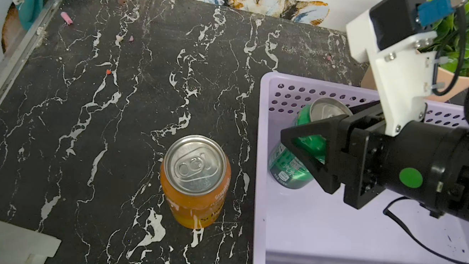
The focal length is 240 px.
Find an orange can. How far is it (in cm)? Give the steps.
Position in the image: (195, 181)
Edges: (160, 173), (227, 190)
Size in the image = sqrt((227 - 160)^2 + (190 - 173)^2) = 69 px
Actual size: about 5.9 cm
Depth = focal length * actual size / size in the image = 240 * 5.9 / 69 = 20.5 cm
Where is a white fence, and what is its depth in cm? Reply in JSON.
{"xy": [14, 245], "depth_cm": 21.5}
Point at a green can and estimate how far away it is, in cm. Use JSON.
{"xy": [291, 170], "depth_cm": 28.9}
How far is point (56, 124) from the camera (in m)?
0.324
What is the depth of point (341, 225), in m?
0.325
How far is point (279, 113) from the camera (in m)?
0.365
